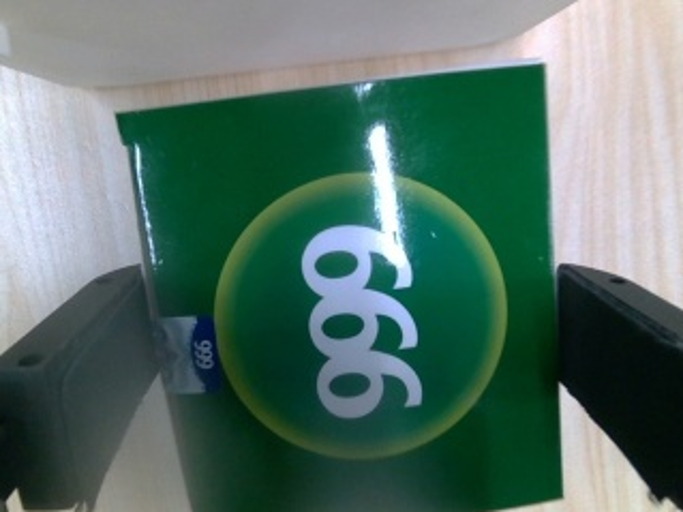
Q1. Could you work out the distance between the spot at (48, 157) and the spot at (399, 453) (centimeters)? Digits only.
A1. 14.5

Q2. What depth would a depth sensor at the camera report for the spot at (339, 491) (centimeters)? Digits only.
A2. 8.6

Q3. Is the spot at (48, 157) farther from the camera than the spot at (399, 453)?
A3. Yes

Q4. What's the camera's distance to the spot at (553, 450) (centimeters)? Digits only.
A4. 9.1

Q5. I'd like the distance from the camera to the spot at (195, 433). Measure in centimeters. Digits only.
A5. 8.5

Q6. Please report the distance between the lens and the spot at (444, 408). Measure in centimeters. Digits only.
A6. 8.6

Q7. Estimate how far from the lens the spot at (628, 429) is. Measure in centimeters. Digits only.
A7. 7.8

